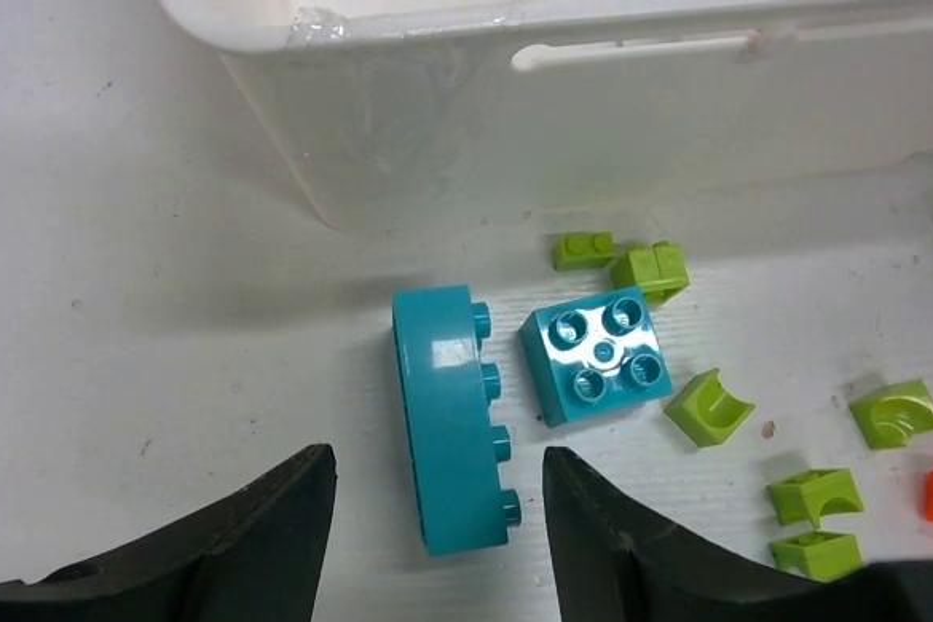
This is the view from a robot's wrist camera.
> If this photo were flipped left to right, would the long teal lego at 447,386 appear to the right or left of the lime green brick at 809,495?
right
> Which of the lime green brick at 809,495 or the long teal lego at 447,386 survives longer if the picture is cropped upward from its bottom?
the long teal lego
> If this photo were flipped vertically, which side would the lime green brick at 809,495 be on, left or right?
right
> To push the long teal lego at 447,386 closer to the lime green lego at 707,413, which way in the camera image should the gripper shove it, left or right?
right
